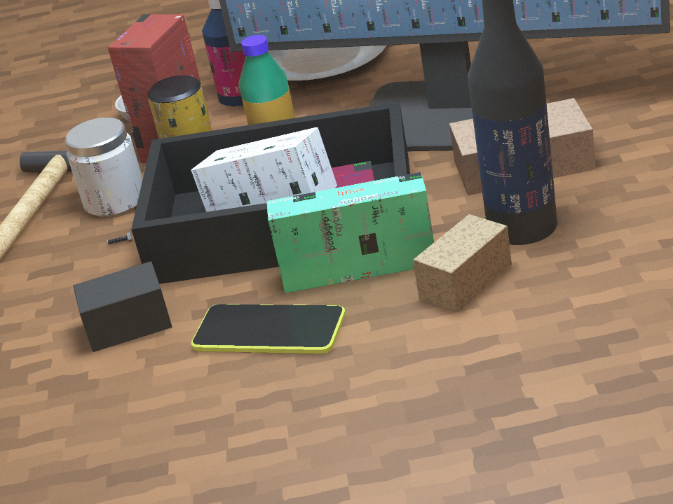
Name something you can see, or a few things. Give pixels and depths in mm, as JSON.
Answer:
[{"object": "monitor", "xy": [435, 38], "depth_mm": 1606}, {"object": "box", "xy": [463, 262], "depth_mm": 1309}]

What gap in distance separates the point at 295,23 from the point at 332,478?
68.5cm

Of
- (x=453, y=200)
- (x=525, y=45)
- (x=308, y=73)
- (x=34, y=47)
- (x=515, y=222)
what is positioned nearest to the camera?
(x=525, y=45)

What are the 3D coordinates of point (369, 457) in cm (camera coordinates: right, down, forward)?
(2.9, 18.2, 117.1)

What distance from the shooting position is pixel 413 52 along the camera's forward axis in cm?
184.2

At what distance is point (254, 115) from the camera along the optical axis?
62.22 inches

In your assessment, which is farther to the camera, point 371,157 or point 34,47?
point 34,47

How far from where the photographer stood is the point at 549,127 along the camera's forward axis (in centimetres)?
149.5

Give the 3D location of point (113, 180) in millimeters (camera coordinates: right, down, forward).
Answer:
(-264, -84, 1573)

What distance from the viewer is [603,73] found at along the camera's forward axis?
1.697 m

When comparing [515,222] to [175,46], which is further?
[175,46]

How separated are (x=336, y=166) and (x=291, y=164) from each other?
16.3 cm

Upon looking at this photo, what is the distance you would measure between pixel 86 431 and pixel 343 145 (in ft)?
1.634

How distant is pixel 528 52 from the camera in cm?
130.9

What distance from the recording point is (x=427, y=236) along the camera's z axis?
138.1 cm

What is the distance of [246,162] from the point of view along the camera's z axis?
1459mm

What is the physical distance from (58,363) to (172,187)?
0.320 metres

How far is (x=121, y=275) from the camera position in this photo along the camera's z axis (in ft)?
4.567
